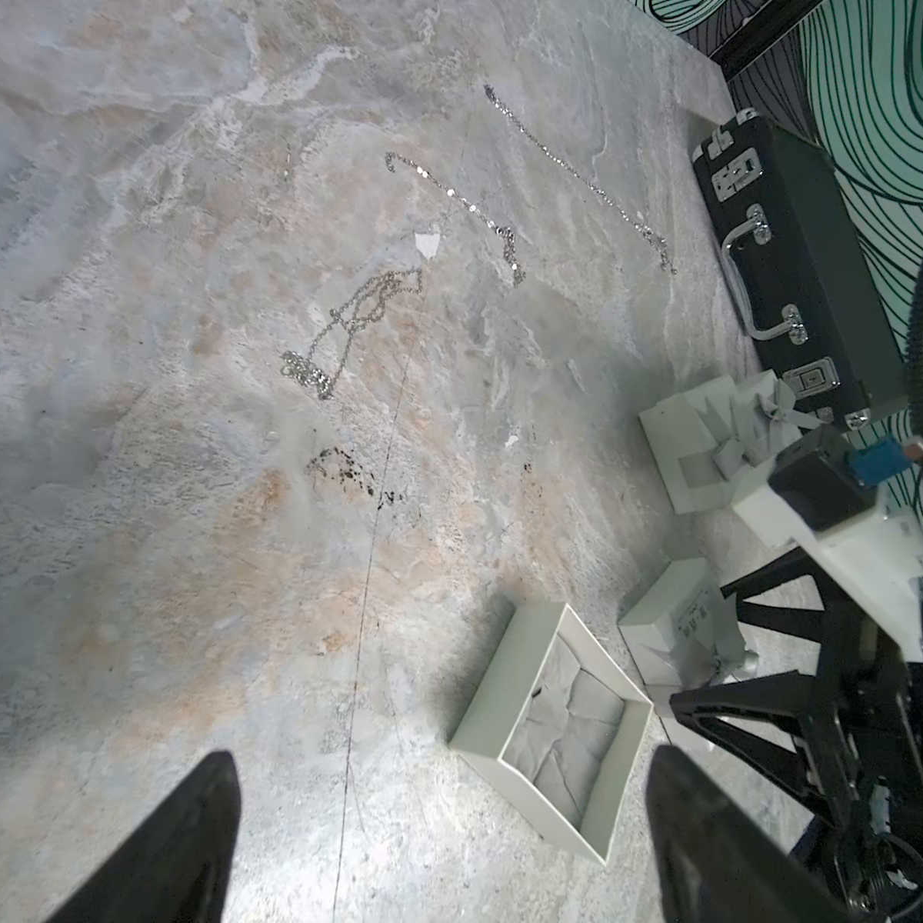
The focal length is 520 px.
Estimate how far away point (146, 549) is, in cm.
17.7
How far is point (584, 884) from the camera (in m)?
0.24
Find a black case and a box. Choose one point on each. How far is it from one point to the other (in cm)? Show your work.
Black case: at (757, 164), depth: about 47.0 cm
Box: at (541, 620), depth: about 24.5 cm
Gap across the image: about 40.5 cm
Depth gap = 47.0 - 24.5 = 22.5 cm
Distance = sqrt(gap across the image^2 + depth gap^2) = sqrt(40.5^2 + 22.5^2) = 46.3 cm
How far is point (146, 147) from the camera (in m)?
0.21
